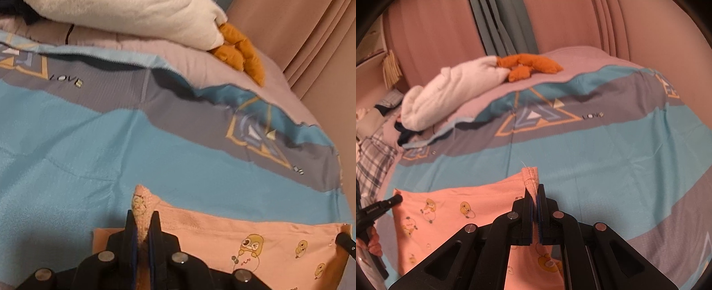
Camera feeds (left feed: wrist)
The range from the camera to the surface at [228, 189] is 29.9 cm.
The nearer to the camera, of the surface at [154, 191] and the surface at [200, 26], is the surface at [154, 191].
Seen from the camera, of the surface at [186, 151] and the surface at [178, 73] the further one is the surface at [178, 73].
